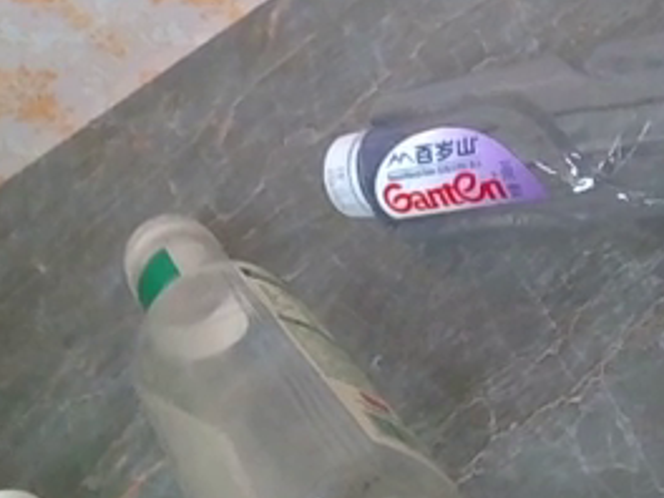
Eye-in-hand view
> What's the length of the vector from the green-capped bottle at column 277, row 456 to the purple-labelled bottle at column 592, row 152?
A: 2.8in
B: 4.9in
B
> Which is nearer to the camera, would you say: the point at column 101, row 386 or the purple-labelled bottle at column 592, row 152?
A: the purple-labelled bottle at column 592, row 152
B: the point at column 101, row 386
A
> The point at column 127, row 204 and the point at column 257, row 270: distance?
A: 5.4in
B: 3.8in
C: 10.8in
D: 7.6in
D
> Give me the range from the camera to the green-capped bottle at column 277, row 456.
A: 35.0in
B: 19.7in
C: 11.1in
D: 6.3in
C
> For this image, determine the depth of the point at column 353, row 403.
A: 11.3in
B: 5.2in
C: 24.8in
A
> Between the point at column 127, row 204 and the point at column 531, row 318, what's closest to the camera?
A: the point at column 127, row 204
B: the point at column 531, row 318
B
